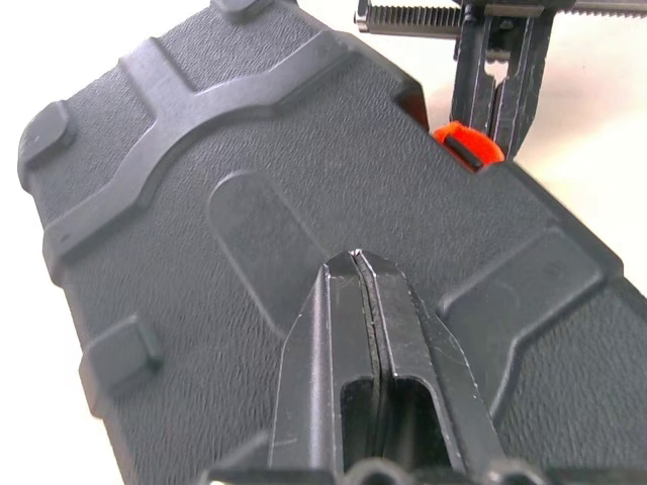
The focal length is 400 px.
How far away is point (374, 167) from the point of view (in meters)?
0.123

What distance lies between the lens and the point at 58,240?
14.0 centimetres

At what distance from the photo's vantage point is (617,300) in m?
0.096

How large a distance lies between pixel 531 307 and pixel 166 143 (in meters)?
0.128

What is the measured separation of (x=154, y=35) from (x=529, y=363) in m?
0.189

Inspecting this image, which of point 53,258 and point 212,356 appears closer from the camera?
point 212,356

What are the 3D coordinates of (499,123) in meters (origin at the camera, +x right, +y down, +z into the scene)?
(0.065, -0.045, 0.146)

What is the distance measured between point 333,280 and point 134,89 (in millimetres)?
137

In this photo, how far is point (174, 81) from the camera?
15.6 cm

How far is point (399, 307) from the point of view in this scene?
6.9 cm

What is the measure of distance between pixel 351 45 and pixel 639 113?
0.121 m

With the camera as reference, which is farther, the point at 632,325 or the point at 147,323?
the point at 147,323

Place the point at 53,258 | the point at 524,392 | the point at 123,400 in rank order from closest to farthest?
the point at 524,392
the point at 123,400
the point at 53,258

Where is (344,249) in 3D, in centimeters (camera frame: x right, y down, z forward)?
(0.6, 0.1, 11.5)

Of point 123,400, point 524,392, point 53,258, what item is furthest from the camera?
point 53,258

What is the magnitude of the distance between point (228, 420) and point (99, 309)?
60mm

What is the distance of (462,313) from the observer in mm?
101

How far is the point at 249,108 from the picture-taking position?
0.462 feet

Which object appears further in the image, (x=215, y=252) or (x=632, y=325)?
(x=215, y=252)

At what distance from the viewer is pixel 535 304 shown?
99 millimetres

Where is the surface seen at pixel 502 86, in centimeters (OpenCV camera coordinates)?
(6.6, -5.8, 14.4)

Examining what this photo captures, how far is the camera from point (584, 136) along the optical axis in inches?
6.32

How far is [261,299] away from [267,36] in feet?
0.349
